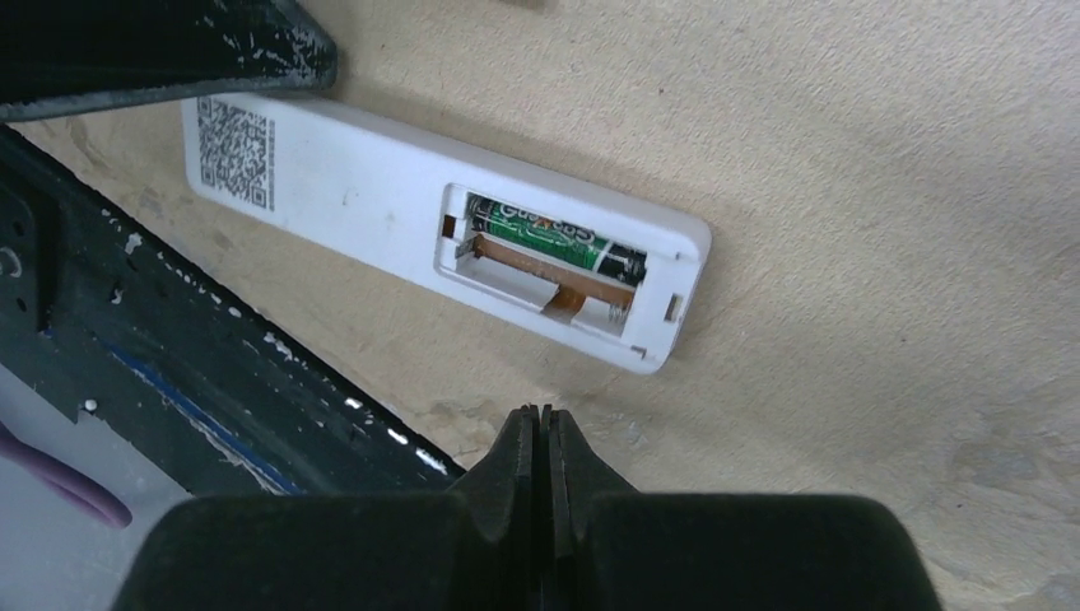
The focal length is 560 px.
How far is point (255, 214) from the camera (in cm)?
15.7
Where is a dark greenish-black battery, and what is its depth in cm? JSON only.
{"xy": [554, 238], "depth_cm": 13.2}
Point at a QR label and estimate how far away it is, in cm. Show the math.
Pixel: (237, 134)
Edges: (236, 107), (236, 197)
Span in the image = 197 − 107 = 90 px
Physical span ≈ 2.5 cm
Distance from the camera = focal length × physical span / span in the image = 560 × 2.5 / 90 = 15.6 cm
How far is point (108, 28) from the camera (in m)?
0.108
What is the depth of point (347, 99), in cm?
15.6
